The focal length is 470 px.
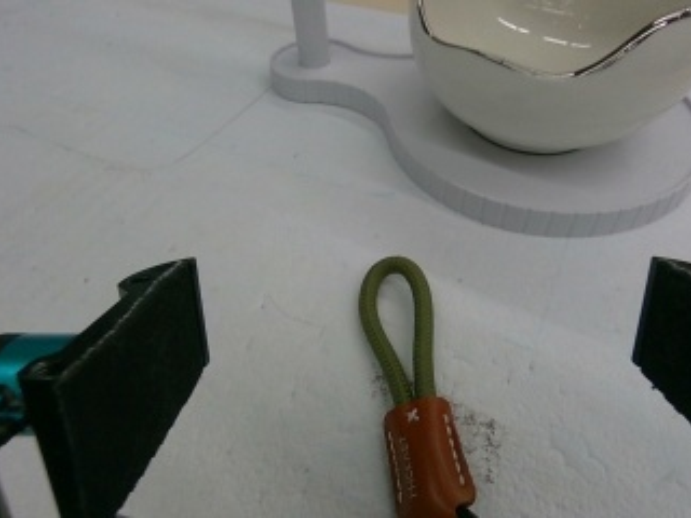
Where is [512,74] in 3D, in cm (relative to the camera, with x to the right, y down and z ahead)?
(6.4, -7.0, 17.5)

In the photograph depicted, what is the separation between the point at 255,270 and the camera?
208mm

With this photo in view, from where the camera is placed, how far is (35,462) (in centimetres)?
15.9

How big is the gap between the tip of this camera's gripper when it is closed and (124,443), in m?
0.067

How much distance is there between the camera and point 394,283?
19.9 centimetres

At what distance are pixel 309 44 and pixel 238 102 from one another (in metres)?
0.057

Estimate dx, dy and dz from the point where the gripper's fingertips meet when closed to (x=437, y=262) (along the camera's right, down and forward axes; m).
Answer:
(0.026, -0.005, 0.093)

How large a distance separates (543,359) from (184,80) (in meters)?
0.283

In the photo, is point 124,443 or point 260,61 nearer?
point 124,443

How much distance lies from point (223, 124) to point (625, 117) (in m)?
0.212

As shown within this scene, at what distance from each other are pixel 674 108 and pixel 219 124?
25.8cm

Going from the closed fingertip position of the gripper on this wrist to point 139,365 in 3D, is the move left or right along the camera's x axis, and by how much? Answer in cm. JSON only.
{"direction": "left", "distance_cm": 4.5}

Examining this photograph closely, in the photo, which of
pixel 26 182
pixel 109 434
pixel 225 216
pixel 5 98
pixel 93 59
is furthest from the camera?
pixel 93 59

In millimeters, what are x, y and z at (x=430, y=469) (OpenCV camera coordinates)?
(25, 63, 138)

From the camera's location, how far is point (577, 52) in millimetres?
245

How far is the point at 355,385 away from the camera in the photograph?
17.0 cm

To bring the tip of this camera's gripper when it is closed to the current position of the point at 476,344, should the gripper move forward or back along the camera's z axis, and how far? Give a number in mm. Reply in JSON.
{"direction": "forward", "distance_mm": 66}

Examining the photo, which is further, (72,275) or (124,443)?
(72,275)

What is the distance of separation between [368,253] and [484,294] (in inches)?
2.11

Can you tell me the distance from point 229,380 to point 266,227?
78 mm

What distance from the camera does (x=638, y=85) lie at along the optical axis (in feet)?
0.555

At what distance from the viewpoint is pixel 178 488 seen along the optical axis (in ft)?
0.498

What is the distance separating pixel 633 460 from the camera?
5.75 inches

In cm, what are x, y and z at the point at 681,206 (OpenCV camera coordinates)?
(16.2, -2.6, 21.7)

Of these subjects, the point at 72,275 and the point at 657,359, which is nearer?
the point at 657,359

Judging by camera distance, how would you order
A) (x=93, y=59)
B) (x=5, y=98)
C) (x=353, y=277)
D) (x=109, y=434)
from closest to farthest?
(x=109, y=434) < (x=353, y=277) < (x=5, y=98) < (x=93, y=59)

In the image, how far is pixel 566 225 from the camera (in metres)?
0.206
